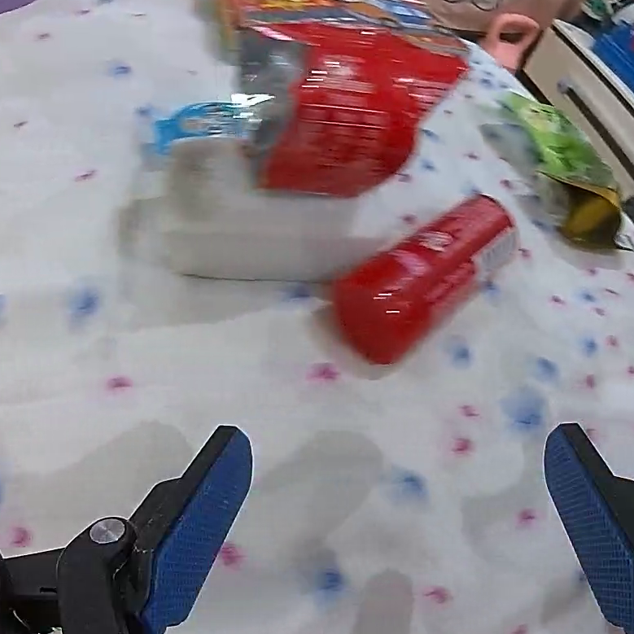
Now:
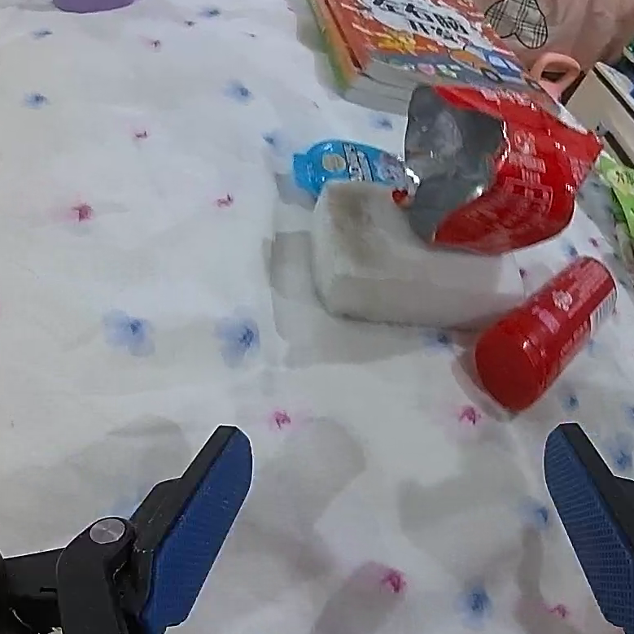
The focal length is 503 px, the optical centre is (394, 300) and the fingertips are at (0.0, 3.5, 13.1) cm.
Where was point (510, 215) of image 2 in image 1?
[332, 146]
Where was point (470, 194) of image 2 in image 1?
[279, 127]
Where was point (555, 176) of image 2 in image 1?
[387, 99]
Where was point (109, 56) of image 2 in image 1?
[3, 54]
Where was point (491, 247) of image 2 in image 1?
[341, 188]
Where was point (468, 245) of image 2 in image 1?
[313, 188]
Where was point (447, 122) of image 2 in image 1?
[281, 62]
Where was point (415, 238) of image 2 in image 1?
[255, 187]
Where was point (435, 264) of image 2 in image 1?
[276, 211]
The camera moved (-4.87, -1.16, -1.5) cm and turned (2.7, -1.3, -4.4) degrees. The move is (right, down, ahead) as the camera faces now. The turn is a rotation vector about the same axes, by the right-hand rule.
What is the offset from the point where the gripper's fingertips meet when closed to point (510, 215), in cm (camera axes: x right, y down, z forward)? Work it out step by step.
Match in image 1: (332, 146)
Lens distortion: small
With the camera's turn undone = (332, 146) rotated by (-2.7, 1.3, 4.4) degrees = (355, 168)
Disparity in x = 355 − 510 = -155 px
Pixels from centre = 355 − 394 = -39 px
Depth = (focal length × move right − pixels from centre × move ahead) ÷ disparity = (503 × (-4.87) − (-39) × (-1.5)) ÷ (-155) = (-2449.61 − 58.5) ÷ (-155) = -2508.11 ÷ (-155) = 16.2 cm
Right of the camera ≈ 3.9 cm
Down from the camera ≈ -2.8 cm
Offset = (right, down, depth) − fingertips = (3.9, -2.8, 16.2) − (0.0, 3.5, 13.1) = (3.9, -6.3, 3.1) cm
If I closed now, would that point be between the fingertips? no
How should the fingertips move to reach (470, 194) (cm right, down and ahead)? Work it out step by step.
Match in image 1: (279, 127)
Lens distortion: small
With the camera's turn undone = (279, 127) rotated by (-2.7, 1.3, 4.4) degrees = (305, 146)
Disparity in x = 305 − 470 = -165 px
Pixels from centre = 305 − 394 = -89 px
Depth = (focal length × move right − pixels from centre × move ahead) ÷ disparity = (503 × (-4.87) − (-89) × (-1.5)) ÷ (-165) = (-2449.61 − 133.5) ÷ (-165) = -2583.11 ÷ (-165) = 15.7 cm
Right of the camera = (x − centre x) × depth ÷ focal length = (470 − 394) × 15.7 ÷ 503 = 2.4 cm
Down from the camera = (y − centre y) × depth ÷ focal length = (194 − 300) × 15.7 ÷ 503 = -3.3 cm
Offset = (right, down, depth) − fingertips = (2.4, -3.3, 15.7) − (0.0, 3.5, 13.1) = (2.4, -6.8, 2.6) cm
If I closed now, would that point be between the fingertips? no
